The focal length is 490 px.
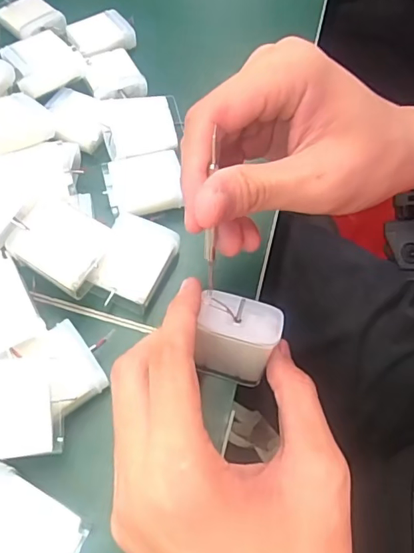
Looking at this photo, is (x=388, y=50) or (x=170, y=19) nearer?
(x=170, y=19)

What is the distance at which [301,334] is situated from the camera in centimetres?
42.8

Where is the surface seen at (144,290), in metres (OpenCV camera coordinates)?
(-0.038, 0.006, 0.287)

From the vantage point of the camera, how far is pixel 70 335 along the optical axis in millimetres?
260

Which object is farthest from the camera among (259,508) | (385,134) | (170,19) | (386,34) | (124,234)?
(386,34)

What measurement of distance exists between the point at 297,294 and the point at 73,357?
0.228 meters

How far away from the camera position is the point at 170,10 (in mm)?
430

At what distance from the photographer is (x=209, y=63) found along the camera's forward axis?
41.8cm

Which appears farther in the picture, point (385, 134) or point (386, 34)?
point (386, 34)

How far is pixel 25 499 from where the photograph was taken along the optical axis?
226 mm

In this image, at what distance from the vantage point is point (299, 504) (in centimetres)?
19.9

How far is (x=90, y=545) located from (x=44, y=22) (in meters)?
0.378

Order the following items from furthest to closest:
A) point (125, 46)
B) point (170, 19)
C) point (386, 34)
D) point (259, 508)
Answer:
point (386, 34) → point (170, 19) → point (125, 46) → point (259, 508)

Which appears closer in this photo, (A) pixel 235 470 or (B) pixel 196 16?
(A) pixel 235 470

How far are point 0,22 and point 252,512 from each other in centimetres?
41.7

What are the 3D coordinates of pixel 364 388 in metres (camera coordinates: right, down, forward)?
(0.126, 0.087, 0.425)

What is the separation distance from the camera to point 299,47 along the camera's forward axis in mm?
199

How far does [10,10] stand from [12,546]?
1.301 feet

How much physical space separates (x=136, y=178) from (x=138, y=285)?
0.077 metres

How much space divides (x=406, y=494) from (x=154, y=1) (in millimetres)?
451

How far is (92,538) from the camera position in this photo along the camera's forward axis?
234mm

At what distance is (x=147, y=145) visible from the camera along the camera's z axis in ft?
1.065

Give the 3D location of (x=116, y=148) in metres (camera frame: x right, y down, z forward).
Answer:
(-0.062, -0.087, 0.320)
